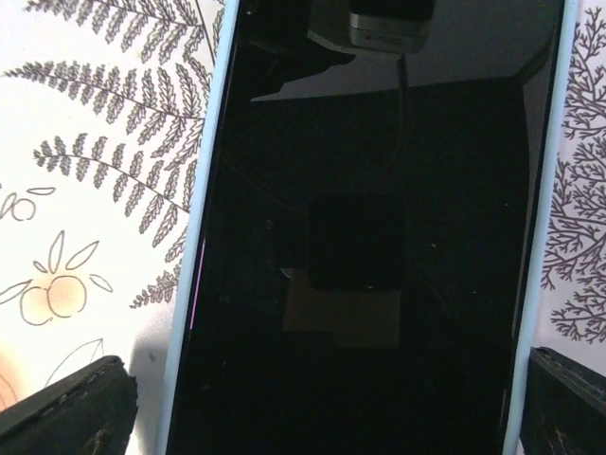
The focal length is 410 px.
What's the distance from my viewpoint to the point at (x=421, y=302) in mm?
94 millimetres

Report the depth value at the point at (x=517, y=73). Answer in mm.
95 millimetres

Estimate the distance between the camera and the point at (x=295, y=409). Answer in mm.
95 millimetres

Is the gap between the camera and the point at (x=185, y=54) smaller than 200 millimetres? Yes or no?
Yes

Looking at this photo, what's the depth of the point at (x=454, y=237) in mm?
94 millimetres

Tell me how far it is between the point at (x=295, y=409) and the point at (x=454, y=237). Answer in mm.
55 millimetres

